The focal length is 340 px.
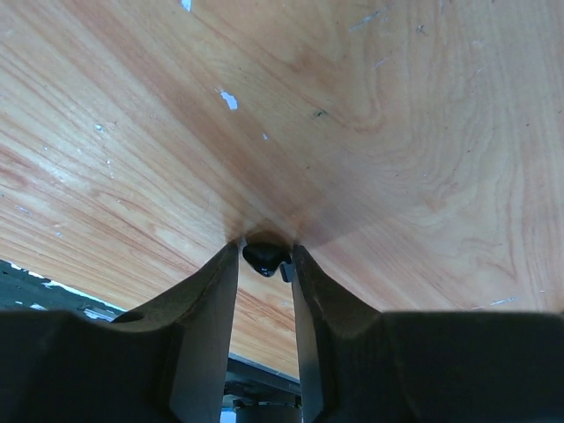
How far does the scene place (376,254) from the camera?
155 mm

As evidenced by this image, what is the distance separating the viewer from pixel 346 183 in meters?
0.120

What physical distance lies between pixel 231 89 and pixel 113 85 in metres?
0.031

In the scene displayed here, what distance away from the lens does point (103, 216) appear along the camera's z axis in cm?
13.2

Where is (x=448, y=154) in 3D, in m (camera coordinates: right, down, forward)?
(0.055, -0.018, 0.111)

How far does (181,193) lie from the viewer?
122 mm

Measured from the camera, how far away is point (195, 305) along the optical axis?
84mm

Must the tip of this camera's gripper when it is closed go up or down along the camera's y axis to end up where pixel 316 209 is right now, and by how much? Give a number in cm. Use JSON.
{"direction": "up", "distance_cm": 1.9}

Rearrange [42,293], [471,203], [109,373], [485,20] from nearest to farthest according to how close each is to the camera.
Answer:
[109,373]
[485,20]
[471,203]
[42,293]

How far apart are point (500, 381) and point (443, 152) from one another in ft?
0.303

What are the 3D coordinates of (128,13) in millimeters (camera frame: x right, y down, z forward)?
(-34, -45, 77)

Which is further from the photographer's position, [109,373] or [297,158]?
[297,158]

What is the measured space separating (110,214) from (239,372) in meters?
0.194

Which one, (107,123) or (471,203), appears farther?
(471,203)

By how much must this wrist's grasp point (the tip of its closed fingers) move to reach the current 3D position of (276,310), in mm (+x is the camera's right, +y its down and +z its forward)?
(5, 39, 49)

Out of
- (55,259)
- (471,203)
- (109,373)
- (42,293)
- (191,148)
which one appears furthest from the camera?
(42,293)

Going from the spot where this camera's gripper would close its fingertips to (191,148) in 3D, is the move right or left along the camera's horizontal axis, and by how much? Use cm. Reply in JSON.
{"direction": "left", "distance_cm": 2.1}

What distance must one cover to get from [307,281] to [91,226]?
0.300ft

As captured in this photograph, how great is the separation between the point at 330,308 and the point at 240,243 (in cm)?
7.2

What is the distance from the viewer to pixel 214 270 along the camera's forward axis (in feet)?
0.367

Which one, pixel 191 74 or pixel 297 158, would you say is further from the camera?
pixel 297 158

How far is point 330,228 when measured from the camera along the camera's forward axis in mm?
139

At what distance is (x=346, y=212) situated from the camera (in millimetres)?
132

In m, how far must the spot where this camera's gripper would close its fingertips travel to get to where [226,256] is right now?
0.025

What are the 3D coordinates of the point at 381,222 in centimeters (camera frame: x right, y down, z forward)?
(4.1, 0.5, 13.8)

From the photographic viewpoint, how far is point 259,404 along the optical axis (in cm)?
30.5

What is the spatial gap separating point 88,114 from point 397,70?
86 millimetres
